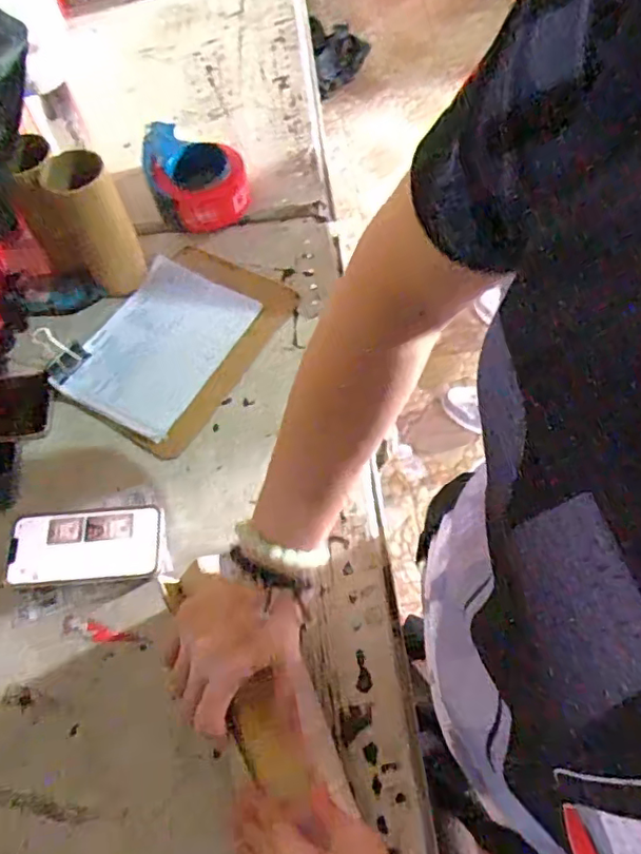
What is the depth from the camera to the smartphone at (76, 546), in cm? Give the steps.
Opposite edges: (6, 561), (166, 548)
Real span across the line of sight ≈ 15.5 cm
Span in pixels = √((166 − 6)² + (561 − 548)²) = 161 px
Focal length ≈ 610 px
Depth = focal length × real span ÷ span in pixels = 610 × 15.5 ÷ 161 = 58.7 cm
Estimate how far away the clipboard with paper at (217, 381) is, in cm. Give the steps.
Opposite edges: (255, 271), (122, 436)
Real span across the line of sight ≈ 24.2 cm
Span in pixels = √((255 − 122)² + (436 − 271)²) = 212 px
Depth = focal length × real span ÷ span in pixels = 610 × 24.2 ÷ 212 = 69.6 cm
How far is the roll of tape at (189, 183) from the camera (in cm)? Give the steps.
Opposite edges: (174, 124), (174, 228)
Real span across the line of sight ≈ 13.5 cm
Span in pixels = 228 − 124 = 104 px
Depth = focal length × real span ÷ span in pixels = 610 × 13.5 ÷ 104 = 79.2 cm
